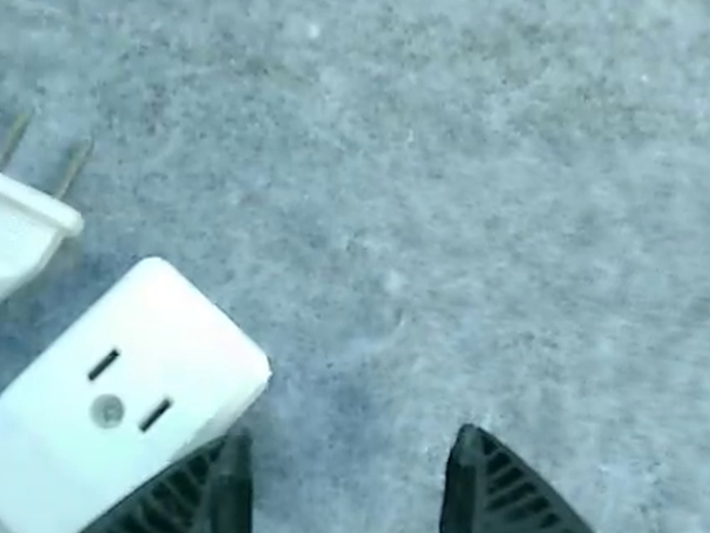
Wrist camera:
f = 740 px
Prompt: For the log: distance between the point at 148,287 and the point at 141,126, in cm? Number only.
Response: 4.1

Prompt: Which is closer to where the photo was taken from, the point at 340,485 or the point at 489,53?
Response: point at 340,485

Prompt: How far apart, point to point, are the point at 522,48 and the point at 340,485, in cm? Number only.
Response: 10.5

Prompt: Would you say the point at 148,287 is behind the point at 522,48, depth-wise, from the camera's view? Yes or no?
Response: no

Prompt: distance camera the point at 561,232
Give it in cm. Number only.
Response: 16.1

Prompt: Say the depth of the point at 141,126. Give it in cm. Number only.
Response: 15.0

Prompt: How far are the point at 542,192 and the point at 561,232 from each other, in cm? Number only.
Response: 1.0

